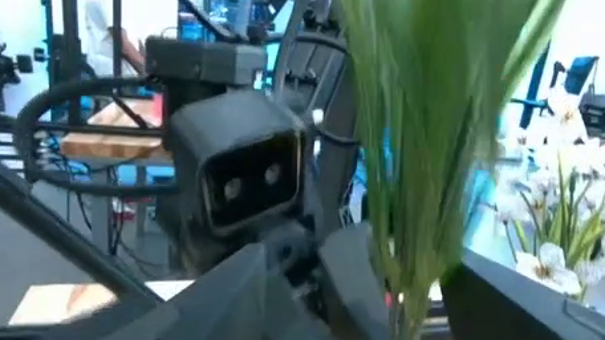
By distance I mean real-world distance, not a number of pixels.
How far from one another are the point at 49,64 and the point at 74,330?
1.80 m

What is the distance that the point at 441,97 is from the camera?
0.08 m

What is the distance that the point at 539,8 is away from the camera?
7.7 centimetres

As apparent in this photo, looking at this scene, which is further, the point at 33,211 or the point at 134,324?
the point at 33,211

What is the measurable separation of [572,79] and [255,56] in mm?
4309

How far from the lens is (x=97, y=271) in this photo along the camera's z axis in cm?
41.3

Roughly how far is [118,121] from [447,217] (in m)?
1.66

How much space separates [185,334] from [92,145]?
1.49 m

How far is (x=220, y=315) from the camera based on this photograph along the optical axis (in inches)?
2.70

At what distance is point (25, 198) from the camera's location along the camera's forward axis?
38.9cm

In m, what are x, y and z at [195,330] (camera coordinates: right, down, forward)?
(-0.016, 0.024, 0.063)

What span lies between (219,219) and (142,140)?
1394mm

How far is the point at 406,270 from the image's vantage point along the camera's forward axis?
100mm

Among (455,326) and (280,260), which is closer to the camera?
(455,326)

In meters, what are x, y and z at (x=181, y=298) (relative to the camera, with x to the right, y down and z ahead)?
(-0.021, 0.022, 0.074)

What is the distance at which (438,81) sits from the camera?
0.271 feet

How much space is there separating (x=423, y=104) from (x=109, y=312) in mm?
128

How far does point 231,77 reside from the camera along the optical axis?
0.22 metres

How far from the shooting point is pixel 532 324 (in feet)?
0.21

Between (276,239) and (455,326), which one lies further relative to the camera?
(276,239)

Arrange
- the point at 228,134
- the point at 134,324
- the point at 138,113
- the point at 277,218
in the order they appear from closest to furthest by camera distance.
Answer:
the point at 134,324 → the point at 228,134 → the point at 277,218 → the point at 138,113

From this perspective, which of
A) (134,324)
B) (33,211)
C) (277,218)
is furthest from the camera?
(33,211)

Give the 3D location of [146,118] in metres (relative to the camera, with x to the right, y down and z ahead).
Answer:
(-0.563, -0.184, 1.600)
